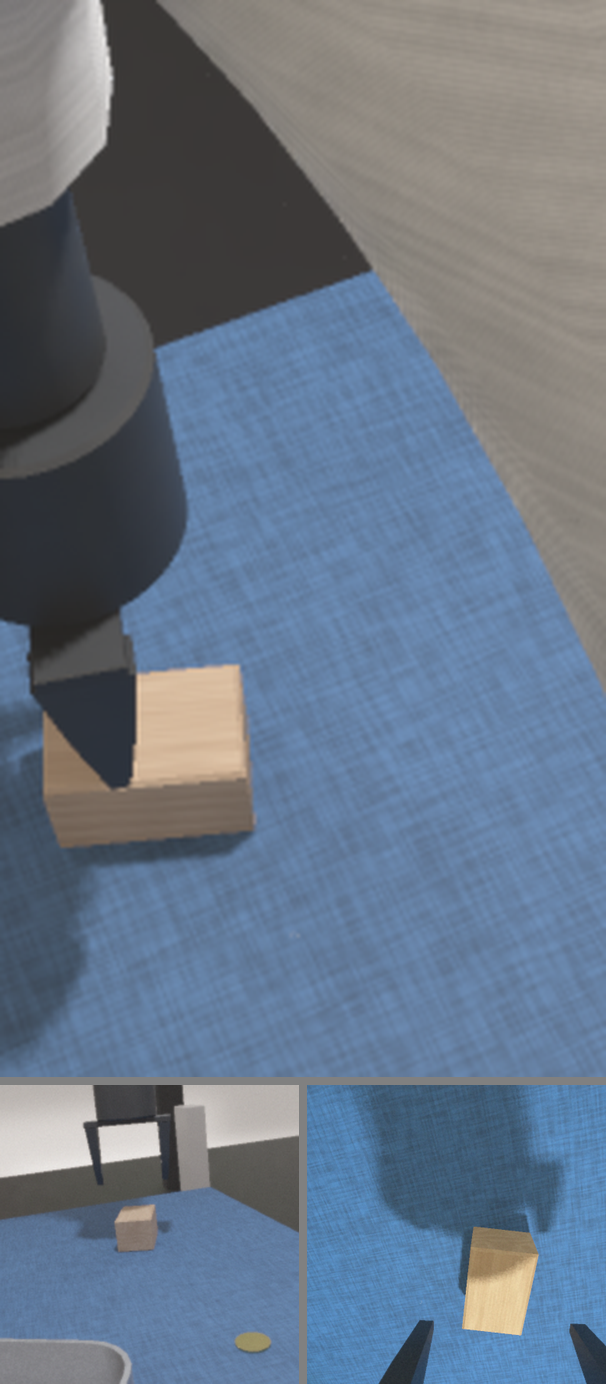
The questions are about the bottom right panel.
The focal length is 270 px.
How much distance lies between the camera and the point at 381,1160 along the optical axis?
167 mm

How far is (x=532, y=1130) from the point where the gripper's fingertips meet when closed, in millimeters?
108

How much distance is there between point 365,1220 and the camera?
18.3cm

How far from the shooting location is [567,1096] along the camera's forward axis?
142 mm

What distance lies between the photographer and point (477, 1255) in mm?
145

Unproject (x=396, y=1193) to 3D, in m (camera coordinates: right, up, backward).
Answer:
(-0.038, 0.026, -0.174)

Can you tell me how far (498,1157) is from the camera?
6.21 inches

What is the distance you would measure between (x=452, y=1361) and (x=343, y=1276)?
11.2cm

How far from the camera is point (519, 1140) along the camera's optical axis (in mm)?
153

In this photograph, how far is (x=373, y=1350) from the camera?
227 mm

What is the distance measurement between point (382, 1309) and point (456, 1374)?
0.087 meters

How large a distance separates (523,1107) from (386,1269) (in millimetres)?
139

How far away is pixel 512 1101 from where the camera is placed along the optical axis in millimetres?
146

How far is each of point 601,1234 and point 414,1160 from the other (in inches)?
5.03

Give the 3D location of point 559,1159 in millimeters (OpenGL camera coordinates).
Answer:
(61, 45, -154)

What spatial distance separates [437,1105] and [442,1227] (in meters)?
0.074

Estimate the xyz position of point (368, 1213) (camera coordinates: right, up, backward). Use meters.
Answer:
(-0.058, 0.014, -0.181)

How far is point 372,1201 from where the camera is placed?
177 mm

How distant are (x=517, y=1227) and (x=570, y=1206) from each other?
36 millimetres
